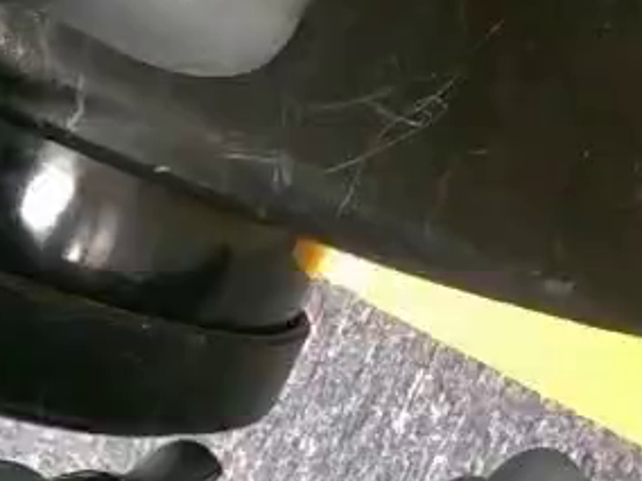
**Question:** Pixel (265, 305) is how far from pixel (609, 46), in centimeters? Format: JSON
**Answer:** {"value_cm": 4.7}

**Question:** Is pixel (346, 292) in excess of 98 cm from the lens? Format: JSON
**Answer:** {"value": false}

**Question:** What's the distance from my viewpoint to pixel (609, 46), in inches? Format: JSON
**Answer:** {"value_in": 4.3}

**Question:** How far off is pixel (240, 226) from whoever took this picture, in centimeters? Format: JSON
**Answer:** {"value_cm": 10.3}

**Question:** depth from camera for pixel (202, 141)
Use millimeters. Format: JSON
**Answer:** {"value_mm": 91}

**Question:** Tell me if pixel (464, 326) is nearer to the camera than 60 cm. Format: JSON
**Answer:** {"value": true}

